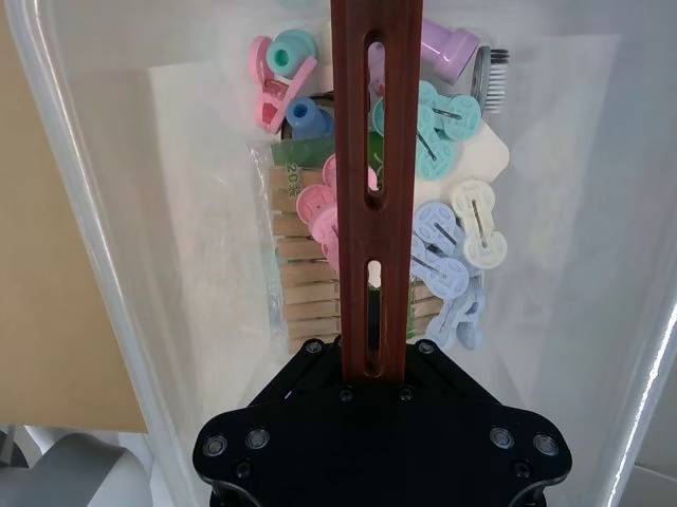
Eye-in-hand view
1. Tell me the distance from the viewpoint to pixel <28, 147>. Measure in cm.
Close to 32.5 centimetres.
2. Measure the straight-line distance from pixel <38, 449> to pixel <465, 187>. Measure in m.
approx 0.602 metres
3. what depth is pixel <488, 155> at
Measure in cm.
Roughly 25.0 centimetres from the viewpoint.
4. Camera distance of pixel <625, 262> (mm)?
The camera is 282 millimetres from pixel <625, 262>.
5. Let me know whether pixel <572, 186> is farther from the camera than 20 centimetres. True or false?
True.
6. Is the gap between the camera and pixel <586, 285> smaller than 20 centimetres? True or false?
False.
